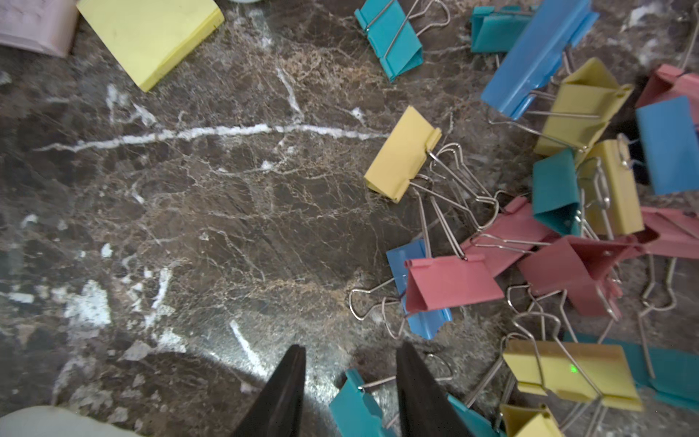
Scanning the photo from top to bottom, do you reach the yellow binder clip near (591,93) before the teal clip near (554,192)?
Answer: yes
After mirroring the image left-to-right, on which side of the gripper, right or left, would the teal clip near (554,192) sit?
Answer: left
